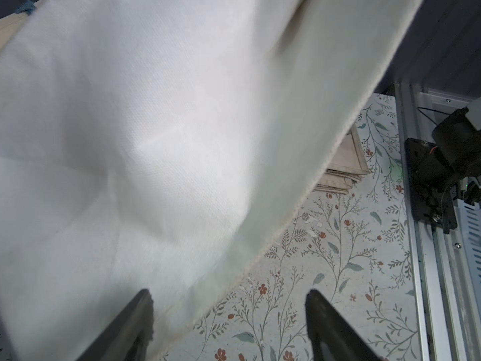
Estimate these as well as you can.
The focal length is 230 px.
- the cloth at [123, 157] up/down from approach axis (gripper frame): 4.4 cm up
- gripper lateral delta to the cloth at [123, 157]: 5.2 cm left
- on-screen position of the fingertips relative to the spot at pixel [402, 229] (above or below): below
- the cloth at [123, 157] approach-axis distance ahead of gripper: 4.2 cm
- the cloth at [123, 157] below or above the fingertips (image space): above
